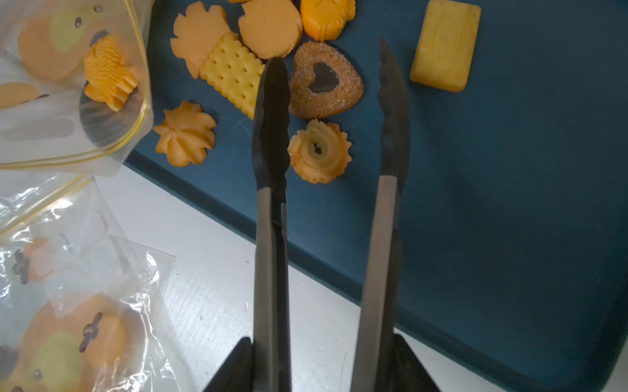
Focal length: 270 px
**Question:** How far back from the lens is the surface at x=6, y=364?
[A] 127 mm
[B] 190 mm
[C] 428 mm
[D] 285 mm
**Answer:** [B] 190 mm

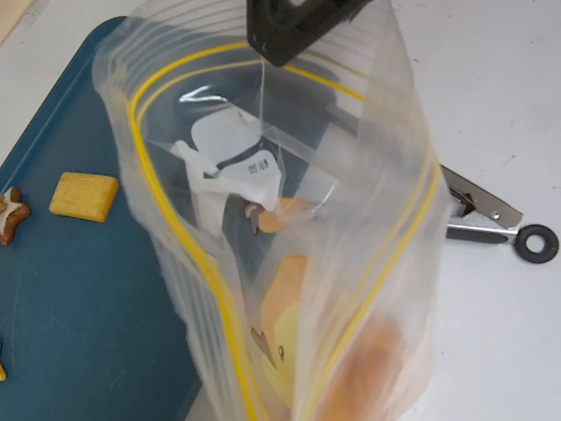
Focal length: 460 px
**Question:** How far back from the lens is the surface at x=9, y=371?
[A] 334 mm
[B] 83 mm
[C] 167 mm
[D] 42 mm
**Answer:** [A] 334 mm

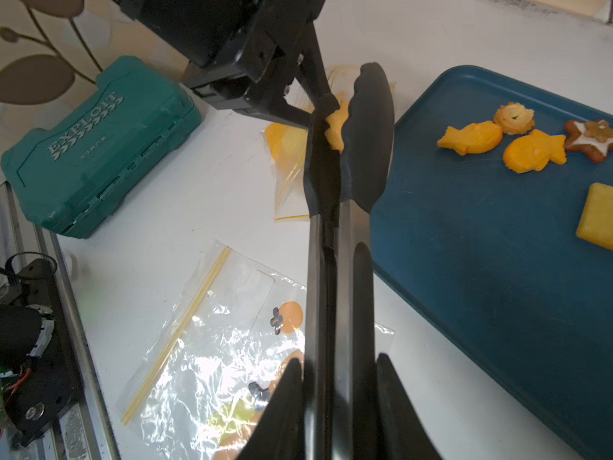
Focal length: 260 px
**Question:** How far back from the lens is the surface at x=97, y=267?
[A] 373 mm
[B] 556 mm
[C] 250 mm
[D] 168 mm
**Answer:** [A] 373 mm

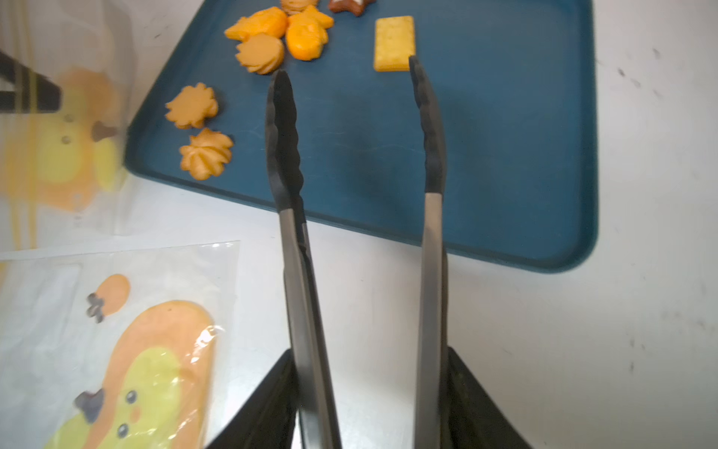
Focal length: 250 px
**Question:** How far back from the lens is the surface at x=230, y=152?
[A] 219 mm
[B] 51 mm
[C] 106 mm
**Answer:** [A] 219 mm

